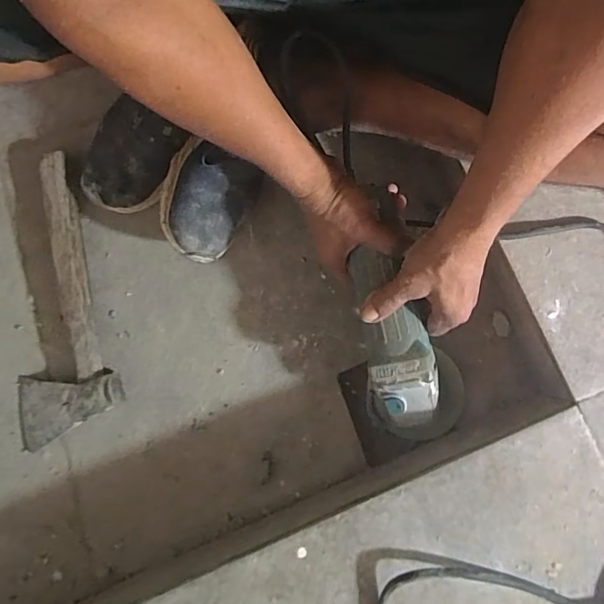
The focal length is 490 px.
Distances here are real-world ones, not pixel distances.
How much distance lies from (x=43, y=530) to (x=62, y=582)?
5.3 centimetres

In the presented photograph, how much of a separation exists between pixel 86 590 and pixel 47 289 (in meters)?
0.310

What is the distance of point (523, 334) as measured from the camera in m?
0.526

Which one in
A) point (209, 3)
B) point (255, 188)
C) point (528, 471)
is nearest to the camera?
point (209, 3)

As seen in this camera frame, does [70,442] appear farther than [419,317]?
Yes

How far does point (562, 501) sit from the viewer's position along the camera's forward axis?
18.13 inches

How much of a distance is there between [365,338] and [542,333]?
189mm

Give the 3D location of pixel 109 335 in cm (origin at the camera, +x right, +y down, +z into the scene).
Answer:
(-21.2, 2.8, 59.0)

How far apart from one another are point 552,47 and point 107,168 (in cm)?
48.4

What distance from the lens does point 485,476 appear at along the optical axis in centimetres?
46.9

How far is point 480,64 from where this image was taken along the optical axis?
0.379 meters

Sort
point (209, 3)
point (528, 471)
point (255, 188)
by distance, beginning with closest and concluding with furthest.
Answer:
point (209, 3) → point (528, 471) → point (255, 188)

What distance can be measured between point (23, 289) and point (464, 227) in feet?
1.651

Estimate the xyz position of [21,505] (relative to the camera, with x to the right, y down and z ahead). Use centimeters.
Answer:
(-28.7, 20.0, 59.2)

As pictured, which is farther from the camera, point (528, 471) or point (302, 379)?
point (302, 379)

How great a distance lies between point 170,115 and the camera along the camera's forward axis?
0.356m

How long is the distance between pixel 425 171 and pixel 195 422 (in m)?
0.388

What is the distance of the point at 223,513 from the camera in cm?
57.4

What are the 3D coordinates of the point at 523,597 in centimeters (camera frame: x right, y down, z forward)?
(19.4, 24.5, 46.1)

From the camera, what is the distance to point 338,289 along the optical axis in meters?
0.581

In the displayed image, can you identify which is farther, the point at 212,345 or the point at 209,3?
the point at 212,345

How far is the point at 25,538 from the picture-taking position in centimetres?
58.8

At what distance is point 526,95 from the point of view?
1.022ft
